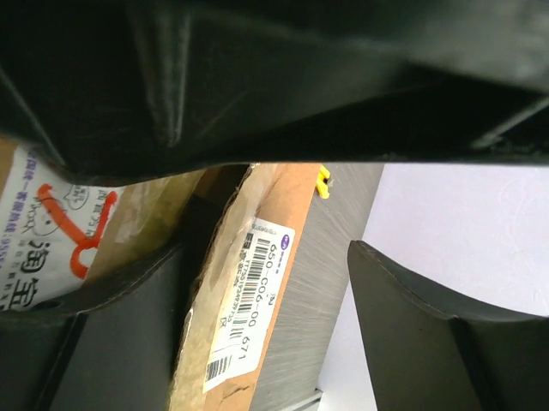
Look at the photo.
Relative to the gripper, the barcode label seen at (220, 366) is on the left.
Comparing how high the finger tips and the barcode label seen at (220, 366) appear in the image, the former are higher.
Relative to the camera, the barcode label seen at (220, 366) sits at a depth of 0.149 metres.
